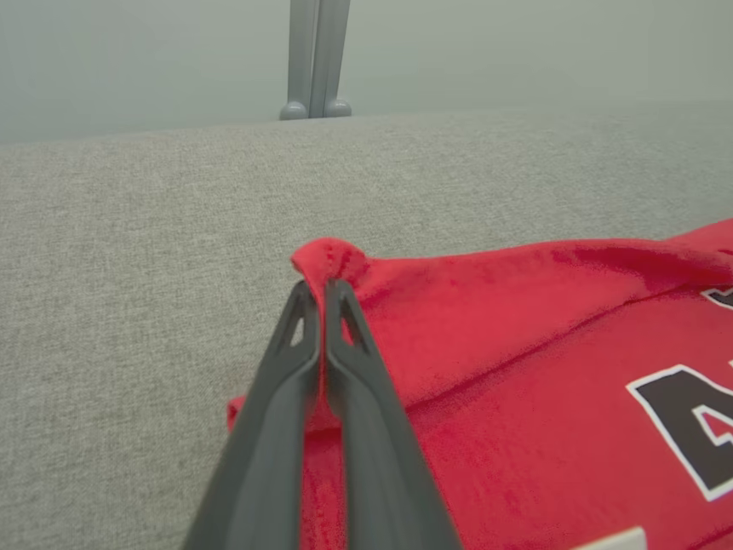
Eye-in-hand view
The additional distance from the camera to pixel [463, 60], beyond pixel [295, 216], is 416 millimeters.
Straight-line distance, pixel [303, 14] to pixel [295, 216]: 409 millimeters.
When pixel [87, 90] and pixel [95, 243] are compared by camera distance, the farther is pixel [87, 90].
